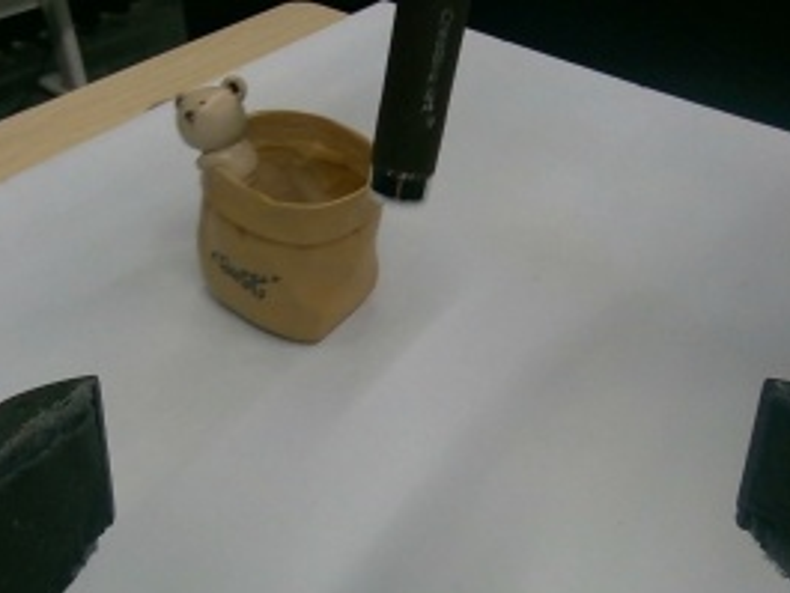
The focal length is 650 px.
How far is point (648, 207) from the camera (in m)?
0.402
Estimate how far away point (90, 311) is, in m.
0.307
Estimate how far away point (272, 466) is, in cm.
25.9
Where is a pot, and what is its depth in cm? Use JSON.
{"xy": [293, 245], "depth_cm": 25.9}
